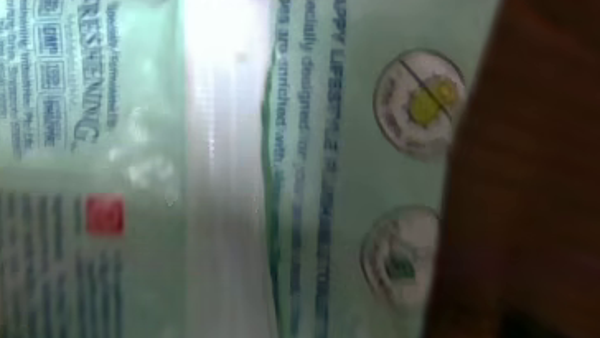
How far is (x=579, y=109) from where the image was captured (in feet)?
0.330

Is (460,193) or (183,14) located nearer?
(183,14)

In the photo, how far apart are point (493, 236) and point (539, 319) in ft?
0.062

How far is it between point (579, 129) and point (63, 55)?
8.8cm

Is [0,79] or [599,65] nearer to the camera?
[0,79]

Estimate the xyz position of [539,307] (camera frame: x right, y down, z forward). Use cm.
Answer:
(4.4, 2.6, 10.5)

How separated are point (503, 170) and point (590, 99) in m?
0.020

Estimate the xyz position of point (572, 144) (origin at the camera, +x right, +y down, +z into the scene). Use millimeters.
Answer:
(48, -4, 101)

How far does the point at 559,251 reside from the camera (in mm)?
104

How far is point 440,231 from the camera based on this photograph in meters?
0.100

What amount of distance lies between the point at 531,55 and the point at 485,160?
0.065ft

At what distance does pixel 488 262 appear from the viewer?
0.336ft

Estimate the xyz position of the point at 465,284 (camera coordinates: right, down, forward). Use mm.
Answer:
(30, 21, 102)

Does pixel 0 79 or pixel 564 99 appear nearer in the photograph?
pixel 0 79

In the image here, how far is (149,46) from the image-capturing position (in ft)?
0.225

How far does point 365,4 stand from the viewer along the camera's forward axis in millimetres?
74

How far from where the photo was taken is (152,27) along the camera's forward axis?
68 millimetres

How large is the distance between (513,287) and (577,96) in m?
0.036

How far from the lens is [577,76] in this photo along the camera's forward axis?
0.100m

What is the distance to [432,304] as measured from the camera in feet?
0.334
